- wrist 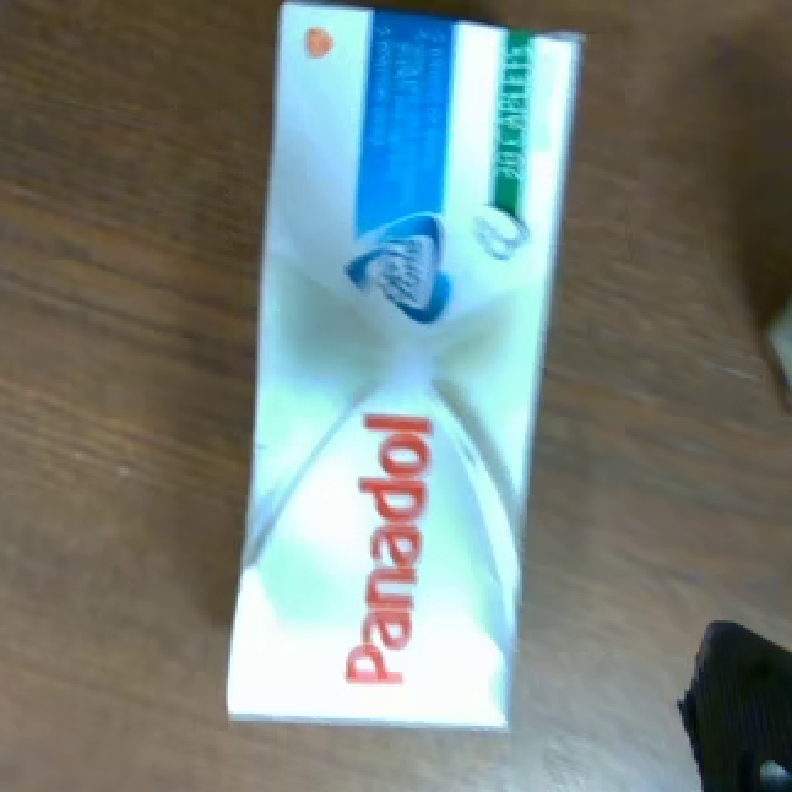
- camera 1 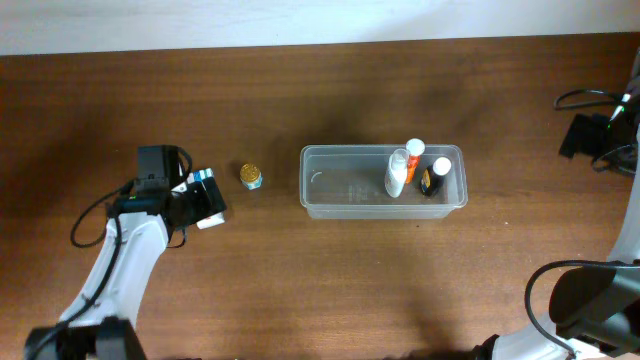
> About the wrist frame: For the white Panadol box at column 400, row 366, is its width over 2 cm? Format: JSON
{"result": true}
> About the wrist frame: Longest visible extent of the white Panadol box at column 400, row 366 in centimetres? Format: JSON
{"result_cm": 12.2}
